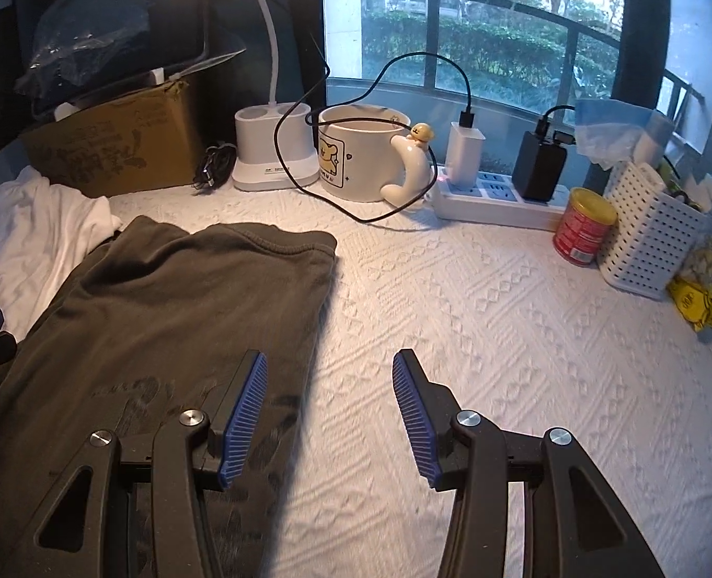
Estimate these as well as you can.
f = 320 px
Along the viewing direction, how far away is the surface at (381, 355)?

20.8 centimetres

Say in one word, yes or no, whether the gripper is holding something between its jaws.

No

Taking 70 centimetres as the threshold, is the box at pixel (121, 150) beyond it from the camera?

No

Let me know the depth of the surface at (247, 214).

30.0 centimetres

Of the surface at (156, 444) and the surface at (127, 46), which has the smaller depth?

The surface at (156, 444)

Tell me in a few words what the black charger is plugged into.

The white power strip

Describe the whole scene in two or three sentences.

A black gripper with blue ribbed pads is open above a surface covered with a white patterned cloth, with a dark folded garment on the left. Along the back are a cardboard box, a white mug with a cartoon design, a power strip with chargers, a small red can and a white perforated basket. A window behind them looks out on greenery.

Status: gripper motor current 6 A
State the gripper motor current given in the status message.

6 A

